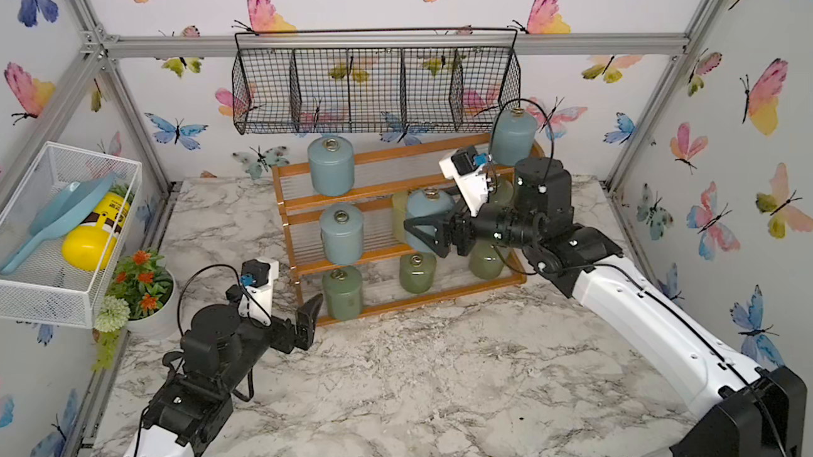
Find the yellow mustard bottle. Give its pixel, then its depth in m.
(90, 245), 0.710 m
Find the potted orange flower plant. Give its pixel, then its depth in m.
(140, 300), 0.864 m
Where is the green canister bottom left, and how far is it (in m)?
(343, 284), 0.921 m
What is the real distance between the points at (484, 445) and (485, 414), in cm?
5.4
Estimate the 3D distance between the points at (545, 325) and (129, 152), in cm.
100.6
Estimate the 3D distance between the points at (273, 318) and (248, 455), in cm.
31.0
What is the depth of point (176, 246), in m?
1.116
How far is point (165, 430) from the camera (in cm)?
53.4
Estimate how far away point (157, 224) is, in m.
1.219
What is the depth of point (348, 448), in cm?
83.2
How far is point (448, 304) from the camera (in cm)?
101.7
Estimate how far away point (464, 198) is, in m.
0.656
